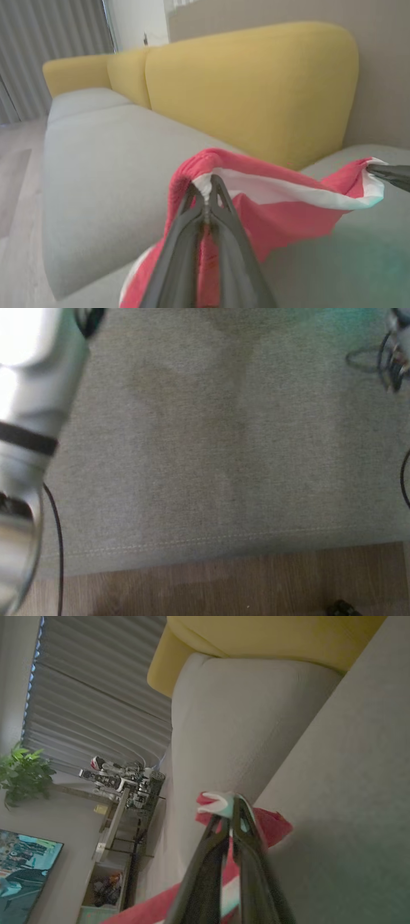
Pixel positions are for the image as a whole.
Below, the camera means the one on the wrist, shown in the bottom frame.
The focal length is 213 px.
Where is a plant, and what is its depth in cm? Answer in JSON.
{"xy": [20, 771], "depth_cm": 264.7}
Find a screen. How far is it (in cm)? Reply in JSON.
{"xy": [1, 872], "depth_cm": 189.6}
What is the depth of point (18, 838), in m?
2.222
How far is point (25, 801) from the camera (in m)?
2.602
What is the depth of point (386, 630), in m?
0.219
